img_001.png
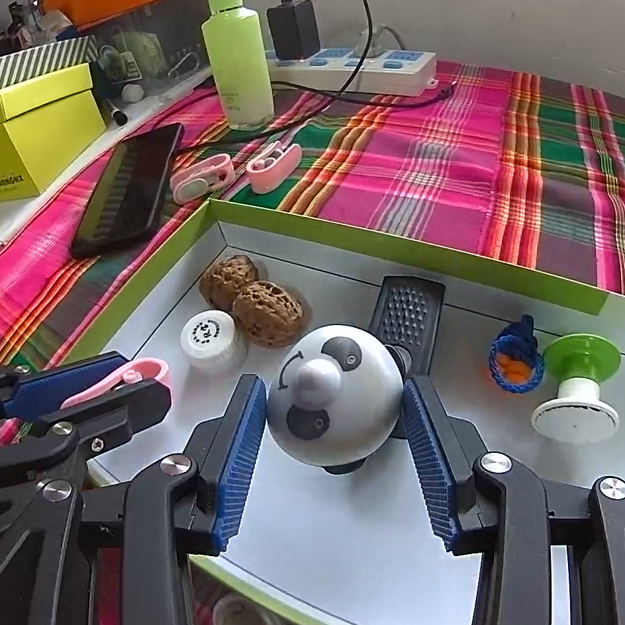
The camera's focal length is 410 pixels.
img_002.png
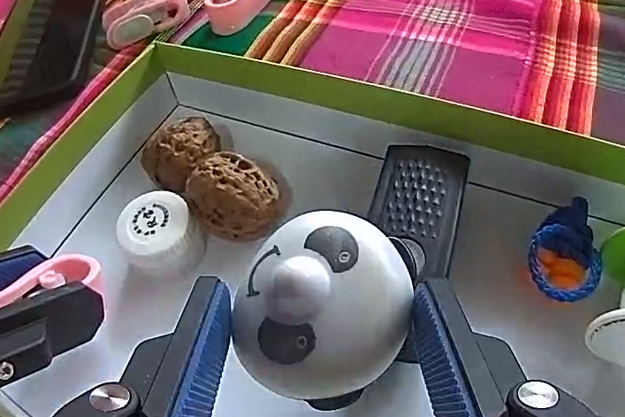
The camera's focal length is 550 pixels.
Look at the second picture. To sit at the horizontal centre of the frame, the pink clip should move right.
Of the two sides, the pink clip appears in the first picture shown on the left.
